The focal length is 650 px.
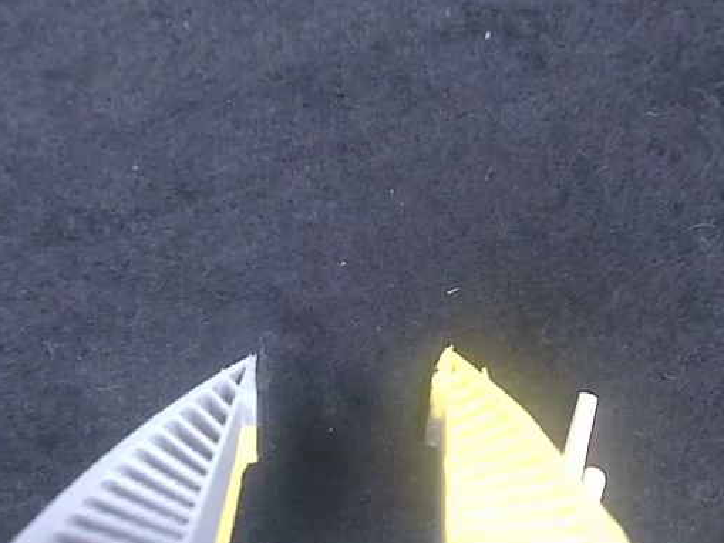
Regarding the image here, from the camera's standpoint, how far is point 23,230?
128 millimetres

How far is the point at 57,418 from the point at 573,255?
0.390 ft

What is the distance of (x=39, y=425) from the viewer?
0.452 feet

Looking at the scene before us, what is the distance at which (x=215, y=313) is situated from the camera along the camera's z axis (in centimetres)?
13.8

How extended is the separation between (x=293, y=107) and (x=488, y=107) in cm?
4.0

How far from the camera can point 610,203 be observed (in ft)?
0.48

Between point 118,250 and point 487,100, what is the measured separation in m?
0.08

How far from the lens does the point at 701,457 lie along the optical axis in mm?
166

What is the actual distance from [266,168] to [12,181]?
0.164 ft

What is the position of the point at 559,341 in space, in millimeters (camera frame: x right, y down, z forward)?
(45, 16, 151)

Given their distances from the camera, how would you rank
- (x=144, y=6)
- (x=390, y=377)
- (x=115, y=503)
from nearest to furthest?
(x=115, y=503) < (x=144, y=6) < (x=390, y=377)

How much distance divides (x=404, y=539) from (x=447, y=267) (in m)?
0.07

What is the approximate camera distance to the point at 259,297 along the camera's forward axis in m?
0.14

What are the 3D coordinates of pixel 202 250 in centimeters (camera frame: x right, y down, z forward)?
(-3.3, -0.4, 13.4)

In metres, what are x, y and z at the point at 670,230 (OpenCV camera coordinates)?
(0.069, -0.009, 0.148)

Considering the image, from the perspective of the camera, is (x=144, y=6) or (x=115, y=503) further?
(x=144, y=6)

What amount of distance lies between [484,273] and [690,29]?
0.07 metres

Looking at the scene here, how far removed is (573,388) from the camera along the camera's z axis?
155 mm

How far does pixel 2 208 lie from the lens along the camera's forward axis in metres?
0.13

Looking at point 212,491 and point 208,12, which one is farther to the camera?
point 208,12

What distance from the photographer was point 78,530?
0.261ft

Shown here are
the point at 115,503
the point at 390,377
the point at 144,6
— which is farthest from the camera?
the point at 390,377

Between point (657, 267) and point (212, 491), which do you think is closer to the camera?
point (212, 491)
